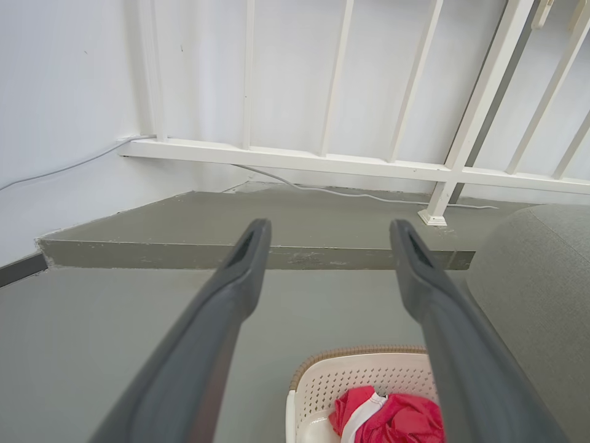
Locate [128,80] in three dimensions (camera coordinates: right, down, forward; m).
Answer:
(-0.346, -0.294, 0.632)

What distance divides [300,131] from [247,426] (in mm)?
789

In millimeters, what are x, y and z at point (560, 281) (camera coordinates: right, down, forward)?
(416, 95, 430)

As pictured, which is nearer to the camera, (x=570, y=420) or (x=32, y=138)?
(x=570, y=420)

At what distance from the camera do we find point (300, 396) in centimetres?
41.9

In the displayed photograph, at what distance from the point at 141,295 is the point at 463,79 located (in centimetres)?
108.6

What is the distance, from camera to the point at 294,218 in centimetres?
84.2

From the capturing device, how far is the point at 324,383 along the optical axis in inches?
18.30

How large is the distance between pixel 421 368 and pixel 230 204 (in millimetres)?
617

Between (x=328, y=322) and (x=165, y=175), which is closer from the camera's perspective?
(x=328, y=322)

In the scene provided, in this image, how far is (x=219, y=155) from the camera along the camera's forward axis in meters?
0.725

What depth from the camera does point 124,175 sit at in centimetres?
72.8

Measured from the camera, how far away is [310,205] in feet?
2.963

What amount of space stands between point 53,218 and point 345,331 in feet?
2.178

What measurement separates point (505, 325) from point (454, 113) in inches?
28.75

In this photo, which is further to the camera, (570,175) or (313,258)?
(570,175)

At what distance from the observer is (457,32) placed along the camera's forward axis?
81.9cm

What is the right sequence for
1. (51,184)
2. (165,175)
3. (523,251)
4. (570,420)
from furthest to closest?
1. (165,175)
2. (51,184)
3. (523,251)
4. (570,420)

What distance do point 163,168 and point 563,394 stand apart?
92.6 cm

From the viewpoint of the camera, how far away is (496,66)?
0.657 metres

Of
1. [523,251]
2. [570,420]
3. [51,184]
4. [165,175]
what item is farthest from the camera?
[165,175]

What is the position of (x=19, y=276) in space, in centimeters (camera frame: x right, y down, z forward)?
(-58.2, 11.7, 65.7)

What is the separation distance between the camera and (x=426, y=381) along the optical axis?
0.485 m
